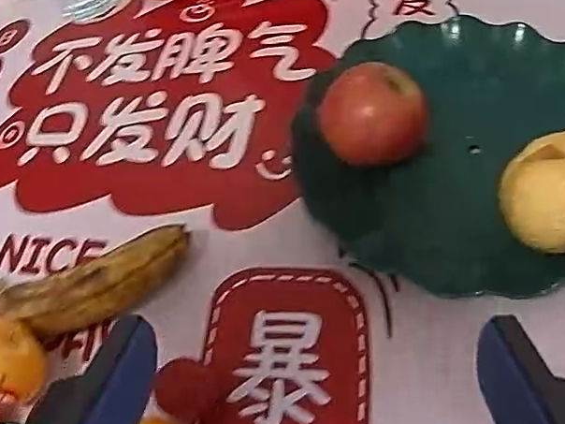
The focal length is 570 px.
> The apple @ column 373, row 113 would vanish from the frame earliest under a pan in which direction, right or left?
Left
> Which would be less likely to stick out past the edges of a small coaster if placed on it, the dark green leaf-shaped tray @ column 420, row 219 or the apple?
The apple
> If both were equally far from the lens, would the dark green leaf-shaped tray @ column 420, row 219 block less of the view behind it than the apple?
No
